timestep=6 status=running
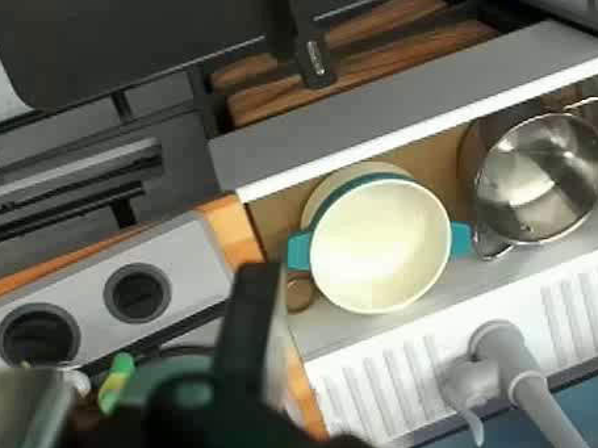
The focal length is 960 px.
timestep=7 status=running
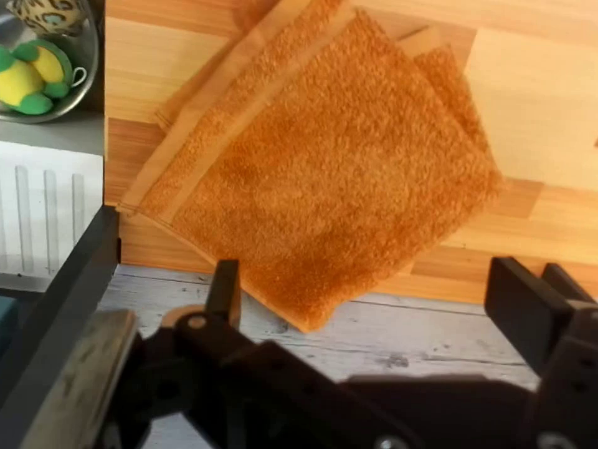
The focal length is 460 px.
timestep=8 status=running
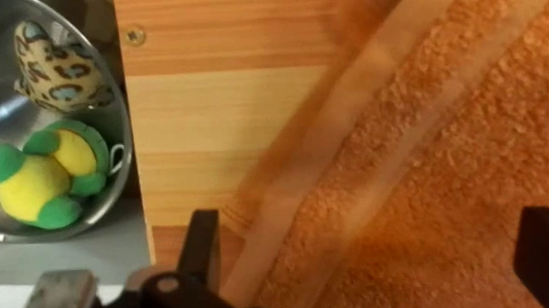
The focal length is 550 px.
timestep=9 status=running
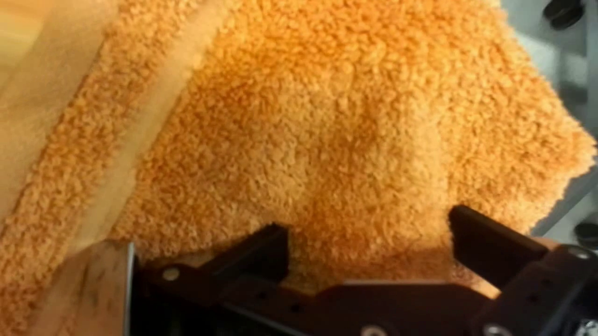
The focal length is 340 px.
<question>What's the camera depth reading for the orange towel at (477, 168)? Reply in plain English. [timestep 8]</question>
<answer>Along the camera's viewing axis, the orange towel at (477, 168) is 18.4 cm out.</answer>
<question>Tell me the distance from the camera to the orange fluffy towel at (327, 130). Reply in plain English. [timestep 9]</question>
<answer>Relative to the camera, the orange fluffy towel at (327, 130) sits at a depth of 12.4 cm.</answer>
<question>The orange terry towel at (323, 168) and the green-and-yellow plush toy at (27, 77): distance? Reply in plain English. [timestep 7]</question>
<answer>The orange terry towel at (323, 168) and the green-and-yellow plush toy at (27, 77) sit about 22.2 cm from each other.</answer>
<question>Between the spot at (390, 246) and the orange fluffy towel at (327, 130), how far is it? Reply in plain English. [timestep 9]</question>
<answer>Straight-line distance, the orange fluffy towel at (327, 130) to the spot at (390, 246): 4.8 cm.</answer>
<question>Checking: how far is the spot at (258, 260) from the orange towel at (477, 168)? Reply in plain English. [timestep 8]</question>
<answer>The 3D distance between the spot at (258, 260) and the orange towel at (477, 168) comes to 8.3 cm.</answer>
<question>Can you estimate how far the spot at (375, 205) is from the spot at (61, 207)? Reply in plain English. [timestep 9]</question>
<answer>A string stretched from the spot at (61, 207) to the spot at (375, 205) would measure 10.7 cm.</answer>
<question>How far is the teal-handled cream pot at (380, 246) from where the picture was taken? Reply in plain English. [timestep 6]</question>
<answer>Measured from the camera, the teal-handled cream pot at (380, 246) is 84.7 cm away.</answer>
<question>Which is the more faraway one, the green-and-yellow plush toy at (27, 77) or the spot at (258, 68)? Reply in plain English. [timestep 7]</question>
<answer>In terms of distance to the camera, between the green-and-yellow plush toy at (27, 77) and the spot at (258, 68) the larger belongs to the green-and-yellow plush toy at (27, 77).</answer>
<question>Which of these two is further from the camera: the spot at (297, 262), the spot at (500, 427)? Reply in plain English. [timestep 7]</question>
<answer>Looking at the spot at (297, 262) and the spot at (500, 427), the one further back is the spot at (297, 262).</answer>
